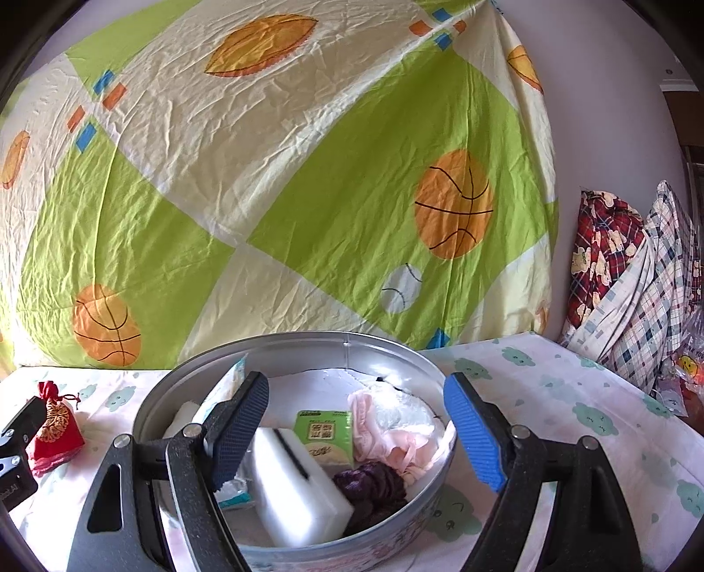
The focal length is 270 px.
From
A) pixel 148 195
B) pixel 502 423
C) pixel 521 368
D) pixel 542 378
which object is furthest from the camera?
pixel 521 368

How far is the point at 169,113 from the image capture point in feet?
0.71

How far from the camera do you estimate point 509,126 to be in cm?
32.1

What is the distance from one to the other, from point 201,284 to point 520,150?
0.52 meters

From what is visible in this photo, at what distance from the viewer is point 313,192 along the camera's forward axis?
1.021 feet

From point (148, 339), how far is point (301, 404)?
25.6 centimetres

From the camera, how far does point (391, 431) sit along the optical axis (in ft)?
0.65

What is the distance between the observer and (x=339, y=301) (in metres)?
0.37

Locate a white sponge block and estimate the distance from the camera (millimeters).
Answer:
(299, 489), 113 millimeters

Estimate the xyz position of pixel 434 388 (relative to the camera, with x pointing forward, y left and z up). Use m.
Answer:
(0.236, -0.074, -0.080)

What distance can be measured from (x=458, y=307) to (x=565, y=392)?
0.694ft

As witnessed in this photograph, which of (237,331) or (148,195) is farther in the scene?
(237,331)

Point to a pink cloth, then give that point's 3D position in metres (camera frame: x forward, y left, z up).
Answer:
(387,433), at (0.197, -0.026, -0.104)

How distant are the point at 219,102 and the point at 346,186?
206 millimetres

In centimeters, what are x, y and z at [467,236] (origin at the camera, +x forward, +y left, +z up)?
(37.2, -16.8, 9.9)

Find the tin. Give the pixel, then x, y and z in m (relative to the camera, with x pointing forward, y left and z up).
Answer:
(281, 347), at (0.326, 0.091, -0.055)

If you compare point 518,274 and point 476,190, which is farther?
point 518,274

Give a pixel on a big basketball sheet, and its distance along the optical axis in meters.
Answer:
(273,185), 0.288 meters

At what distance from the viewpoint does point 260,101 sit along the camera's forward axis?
249 mm

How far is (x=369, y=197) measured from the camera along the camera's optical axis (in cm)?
33.8

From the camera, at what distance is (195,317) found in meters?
0.33

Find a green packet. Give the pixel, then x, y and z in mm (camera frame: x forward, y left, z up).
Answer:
[328, 433], at (200, 22, -105)
